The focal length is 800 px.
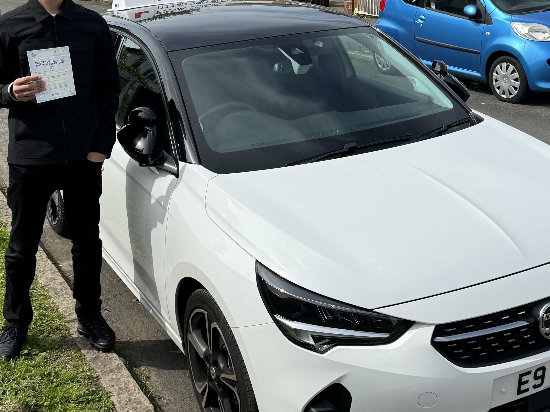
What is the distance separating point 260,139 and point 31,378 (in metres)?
1.58

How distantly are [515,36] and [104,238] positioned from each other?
22.5 ft

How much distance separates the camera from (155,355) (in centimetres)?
425

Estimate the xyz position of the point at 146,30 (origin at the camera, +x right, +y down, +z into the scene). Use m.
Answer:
(-0.70, -0.97, 4.32)

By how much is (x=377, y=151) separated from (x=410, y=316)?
1.15m

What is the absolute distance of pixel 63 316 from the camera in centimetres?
454

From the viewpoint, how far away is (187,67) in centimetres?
398

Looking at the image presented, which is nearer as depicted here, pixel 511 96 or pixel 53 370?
pixel 53 370

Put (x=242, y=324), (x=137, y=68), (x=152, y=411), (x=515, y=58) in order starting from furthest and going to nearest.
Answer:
(x=515, y=58), (x=137, y=68), (x=152, y=411), (x=242, y=324)

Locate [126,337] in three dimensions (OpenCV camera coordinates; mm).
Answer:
(-811, 711, 4441)

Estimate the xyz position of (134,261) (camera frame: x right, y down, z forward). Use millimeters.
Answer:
(-735, 284, 4205)

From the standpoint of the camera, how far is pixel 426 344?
2.70 metres

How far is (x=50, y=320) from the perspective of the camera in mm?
4479

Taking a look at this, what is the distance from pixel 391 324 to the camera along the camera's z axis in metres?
2.73

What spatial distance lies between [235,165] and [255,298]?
2.61 ft

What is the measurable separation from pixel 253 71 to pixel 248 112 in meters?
0.31

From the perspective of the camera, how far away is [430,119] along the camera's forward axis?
13.3ft

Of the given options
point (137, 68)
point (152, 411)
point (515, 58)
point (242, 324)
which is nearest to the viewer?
point (242, 324)

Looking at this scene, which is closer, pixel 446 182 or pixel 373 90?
pixel 446 182

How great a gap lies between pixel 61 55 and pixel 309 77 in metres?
1.25

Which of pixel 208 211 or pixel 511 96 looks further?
pixel 511 96

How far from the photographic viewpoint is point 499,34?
1000 centimetres

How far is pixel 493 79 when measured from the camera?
10.4 m
